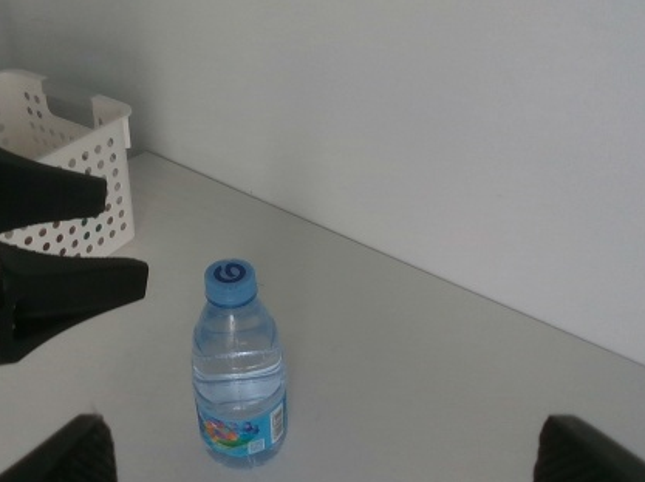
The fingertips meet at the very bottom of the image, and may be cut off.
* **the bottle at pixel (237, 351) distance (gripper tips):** 32 cm
